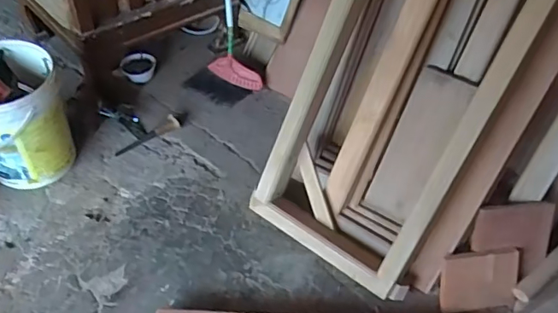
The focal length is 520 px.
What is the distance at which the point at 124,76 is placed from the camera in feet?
6.525

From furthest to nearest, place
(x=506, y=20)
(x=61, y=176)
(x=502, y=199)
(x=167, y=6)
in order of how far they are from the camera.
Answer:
(x=167, y=6)
(x=61, y=176)
(x=502, y=199)
(x=506, y=20)

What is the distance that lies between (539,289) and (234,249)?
844 mm

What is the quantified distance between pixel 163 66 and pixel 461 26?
1.196m

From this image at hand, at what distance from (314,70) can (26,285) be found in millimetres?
1000

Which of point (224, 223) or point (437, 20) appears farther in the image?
point (224, 223)

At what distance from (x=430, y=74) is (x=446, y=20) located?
157mm

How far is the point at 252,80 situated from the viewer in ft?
6.692

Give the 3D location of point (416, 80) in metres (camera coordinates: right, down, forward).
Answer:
(0.382, -0.210, 1.452)

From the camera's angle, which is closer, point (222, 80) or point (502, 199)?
point (502, 199)

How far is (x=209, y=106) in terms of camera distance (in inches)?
77.40

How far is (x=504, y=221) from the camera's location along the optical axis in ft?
4.729

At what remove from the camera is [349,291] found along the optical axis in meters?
1.431

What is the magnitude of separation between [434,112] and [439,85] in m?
0.071

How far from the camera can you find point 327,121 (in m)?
1.684

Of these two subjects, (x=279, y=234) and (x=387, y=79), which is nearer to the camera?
(x=387, y=79)

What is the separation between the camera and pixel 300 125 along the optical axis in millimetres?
1478

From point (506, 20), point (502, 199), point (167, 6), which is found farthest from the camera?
point (167, 6)

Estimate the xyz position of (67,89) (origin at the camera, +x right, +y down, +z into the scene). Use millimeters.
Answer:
(-870, -277, 2125)

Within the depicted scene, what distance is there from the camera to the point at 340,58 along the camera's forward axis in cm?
146.2

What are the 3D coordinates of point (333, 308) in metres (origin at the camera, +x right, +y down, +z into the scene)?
(0.151, 0.422, 1.411)

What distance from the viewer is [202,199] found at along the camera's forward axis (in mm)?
1656

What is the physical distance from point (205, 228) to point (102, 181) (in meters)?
0.392
